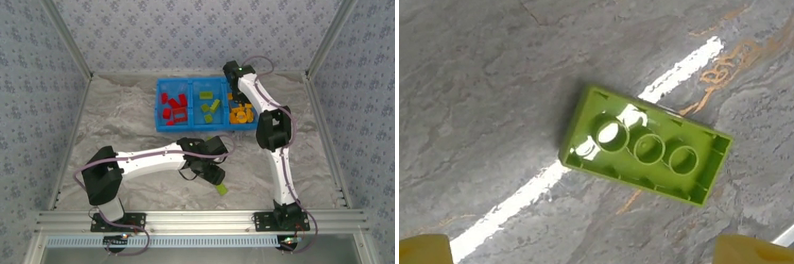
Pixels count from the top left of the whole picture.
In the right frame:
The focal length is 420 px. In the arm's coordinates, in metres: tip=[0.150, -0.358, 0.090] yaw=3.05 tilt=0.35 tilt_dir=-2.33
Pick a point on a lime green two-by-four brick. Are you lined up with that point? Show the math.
Lime green two-by-four brick: at (646, 149)
Where the gripper would land: (540, 158)
Offset right in the image: about 0.041 m
Offset up in the image: about 0.004 m
Image right, in the arm's axes = (cos(yaw), sin(yaw)) = (cos(3.05), sin(3.05)) = (-0.996, 0.091)
Image up, in the arm's axes = (-sin(yaw), cos(yaw)) = (-0.091, -0.996)
Move = offset right * image right + offset up * image up = 0.041 * (-0.996, 0.091) + 0.004 * (-0.091, -0.996) = (-0.041, 0.000) m
Goal = tip + move = (0.150, -0.358) + (-0.041, 0.000) = (0.109, -0.358) m
Distance to move = sqrt((-0.041)^2 + 0.000^2) = 0.041 m
Lined up (within 0.02 m)? 0.041 >= 0.02, so no
